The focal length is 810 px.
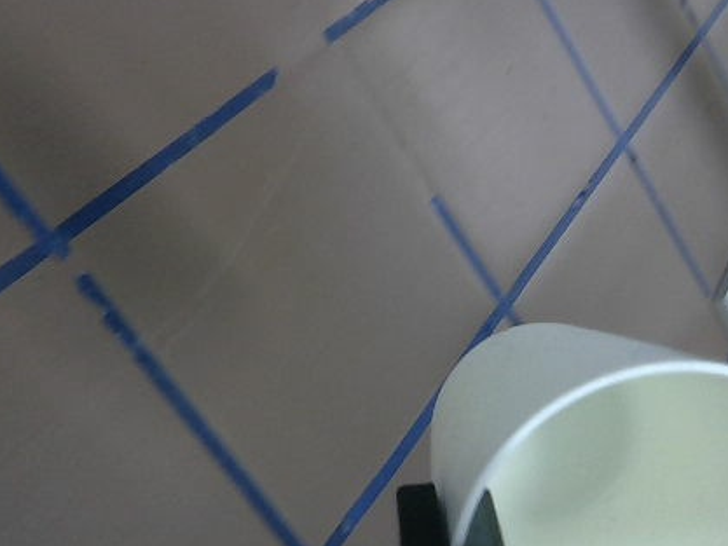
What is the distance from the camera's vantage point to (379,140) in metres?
0.570

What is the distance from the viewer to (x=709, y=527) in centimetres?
18.8

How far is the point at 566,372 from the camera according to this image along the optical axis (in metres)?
0.154

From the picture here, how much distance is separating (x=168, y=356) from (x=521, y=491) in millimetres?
284

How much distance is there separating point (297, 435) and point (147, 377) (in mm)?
102

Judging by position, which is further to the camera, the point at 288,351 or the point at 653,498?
the point at 288,351

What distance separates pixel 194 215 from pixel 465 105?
0.828 feet

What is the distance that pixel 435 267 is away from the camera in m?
0.584

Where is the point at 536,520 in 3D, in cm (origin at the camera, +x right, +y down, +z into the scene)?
(4.5, 6.5, 21.2)

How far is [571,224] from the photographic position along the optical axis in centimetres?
68.0

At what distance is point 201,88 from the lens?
1.616 feet

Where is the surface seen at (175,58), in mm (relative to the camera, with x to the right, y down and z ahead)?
(-114, -130, 485)

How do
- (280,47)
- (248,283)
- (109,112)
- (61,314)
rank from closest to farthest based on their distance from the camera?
(61,314) < (109,112) < (248,283) < (280,47)

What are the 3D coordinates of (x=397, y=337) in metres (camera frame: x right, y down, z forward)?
(0.023, 0.044, 0.554)

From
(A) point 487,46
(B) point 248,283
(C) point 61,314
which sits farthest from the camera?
(A) point 487,46

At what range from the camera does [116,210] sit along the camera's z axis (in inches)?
17.62

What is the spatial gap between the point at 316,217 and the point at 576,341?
14.31 inches

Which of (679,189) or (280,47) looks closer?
(280,47)

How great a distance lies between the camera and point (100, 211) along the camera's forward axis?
17.44 inches

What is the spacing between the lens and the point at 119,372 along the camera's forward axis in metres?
0.436

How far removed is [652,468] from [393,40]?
0.453 metres

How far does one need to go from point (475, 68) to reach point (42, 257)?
370 millimetres

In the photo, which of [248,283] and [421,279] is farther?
[421,279]
